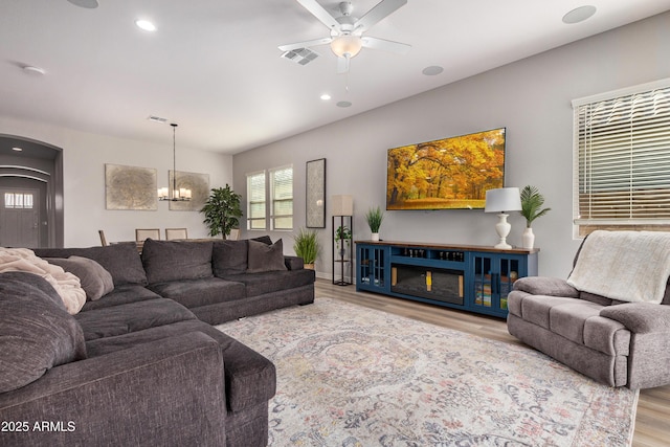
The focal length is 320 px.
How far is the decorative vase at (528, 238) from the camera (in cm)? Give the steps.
Edge pixels: (530, 227), (527, 248)
Real span ≈ 22.7 cm
Apparent span = sqrt((530 - 527)^2 + (248 - 227)^2) = 21 px
Distance from the camera = focal length * real span / apparent span = 320 * 22.7 / 21 = 345.9 cm
